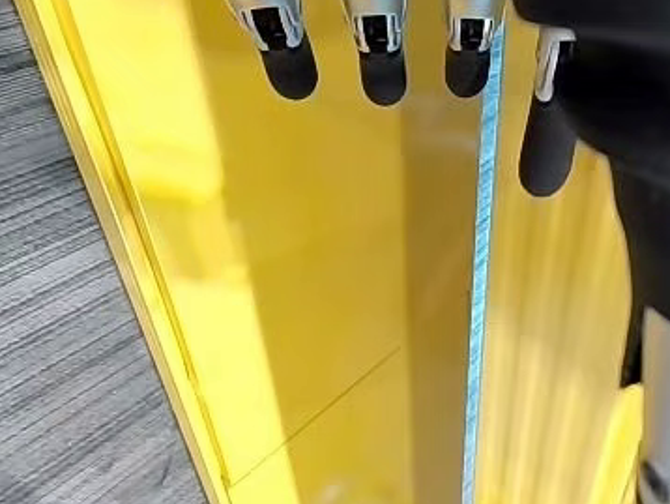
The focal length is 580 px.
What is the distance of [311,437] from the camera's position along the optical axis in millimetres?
731

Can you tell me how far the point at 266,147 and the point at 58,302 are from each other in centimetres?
31.0

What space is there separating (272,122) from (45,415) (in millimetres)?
438

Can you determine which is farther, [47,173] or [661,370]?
[47,173]

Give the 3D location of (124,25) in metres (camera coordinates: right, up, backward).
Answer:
(-0.138, 0.152, -0.406)

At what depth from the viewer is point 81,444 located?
0.754m

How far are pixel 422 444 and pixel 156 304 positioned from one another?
566 mm

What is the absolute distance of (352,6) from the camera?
6.01 inches

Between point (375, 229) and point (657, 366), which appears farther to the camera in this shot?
point (375, 229)

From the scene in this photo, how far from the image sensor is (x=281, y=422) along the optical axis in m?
0.685

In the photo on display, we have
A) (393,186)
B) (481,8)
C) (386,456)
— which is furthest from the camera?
(386,456)

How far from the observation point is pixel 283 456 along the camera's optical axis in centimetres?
70.6

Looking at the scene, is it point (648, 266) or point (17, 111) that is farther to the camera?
point (17, 111)

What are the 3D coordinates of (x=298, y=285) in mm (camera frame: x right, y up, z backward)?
(-36, -34, -615)

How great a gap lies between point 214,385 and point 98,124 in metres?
0.278

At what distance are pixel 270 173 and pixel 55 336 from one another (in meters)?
0.323

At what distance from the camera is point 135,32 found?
1.352 feet

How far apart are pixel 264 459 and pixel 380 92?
0.581m

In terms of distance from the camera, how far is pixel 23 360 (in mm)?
671

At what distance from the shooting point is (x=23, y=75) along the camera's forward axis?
56.1 centimetres

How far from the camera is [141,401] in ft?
2.585

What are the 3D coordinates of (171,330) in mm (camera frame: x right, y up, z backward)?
(-139, -67, -537)

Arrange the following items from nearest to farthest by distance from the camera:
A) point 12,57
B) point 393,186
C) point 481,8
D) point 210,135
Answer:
point 481,8
point 210,135
point 12,57
point 393,186
